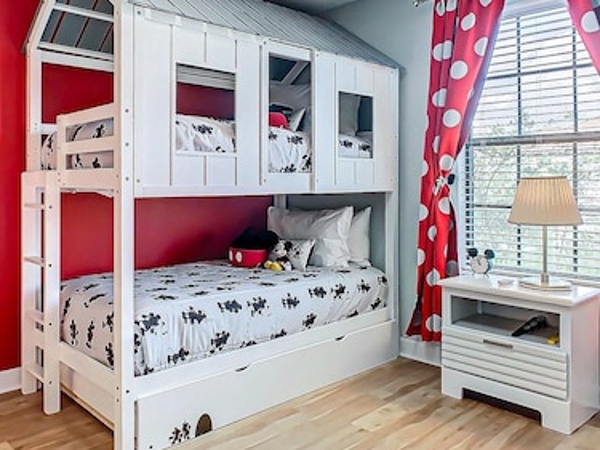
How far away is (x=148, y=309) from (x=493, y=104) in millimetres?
2373

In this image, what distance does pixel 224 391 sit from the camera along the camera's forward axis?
261 cm

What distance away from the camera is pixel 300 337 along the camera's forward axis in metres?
3.00

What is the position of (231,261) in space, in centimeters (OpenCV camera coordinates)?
(-46, 24, 353)

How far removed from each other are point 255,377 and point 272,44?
5.68 ft

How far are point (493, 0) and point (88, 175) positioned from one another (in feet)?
8.05

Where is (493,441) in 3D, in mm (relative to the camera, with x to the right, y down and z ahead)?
(848, 961, 2669)

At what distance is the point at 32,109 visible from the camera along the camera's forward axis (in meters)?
2.76

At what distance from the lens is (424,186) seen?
11.5ft

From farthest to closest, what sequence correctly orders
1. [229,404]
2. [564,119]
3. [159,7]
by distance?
[564,119]
[229,404]
[159,7]

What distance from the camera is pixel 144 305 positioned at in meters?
2.42

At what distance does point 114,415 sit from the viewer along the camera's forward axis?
7.51 feet

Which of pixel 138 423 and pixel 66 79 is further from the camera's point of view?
pixel 66 79

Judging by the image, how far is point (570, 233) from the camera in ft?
10.4

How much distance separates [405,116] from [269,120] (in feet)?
3.91

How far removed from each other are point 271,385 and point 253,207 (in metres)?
1.58

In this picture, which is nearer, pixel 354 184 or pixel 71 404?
pixel 71 404

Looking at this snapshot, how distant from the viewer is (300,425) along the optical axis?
2.69 m

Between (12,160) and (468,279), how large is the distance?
104 inches

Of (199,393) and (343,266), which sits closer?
(199,393)

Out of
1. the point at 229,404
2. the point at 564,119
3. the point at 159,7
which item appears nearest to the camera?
the point at 159,7

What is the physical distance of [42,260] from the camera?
266 centimetres

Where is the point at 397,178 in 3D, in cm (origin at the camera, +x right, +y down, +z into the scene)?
(64, -32, 372)
